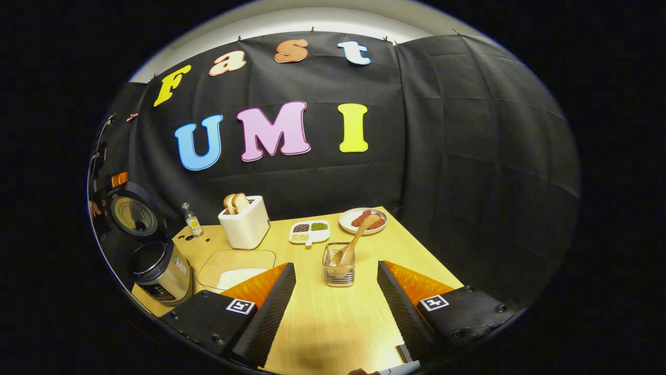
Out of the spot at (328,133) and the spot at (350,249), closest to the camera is the spot at (350,249).
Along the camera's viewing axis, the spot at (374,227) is 60.7 centimeters out.
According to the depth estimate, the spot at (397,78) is 85.0 centimeters from the camera.
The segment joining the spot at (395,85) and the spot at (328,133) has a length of 65.8 centimeters.
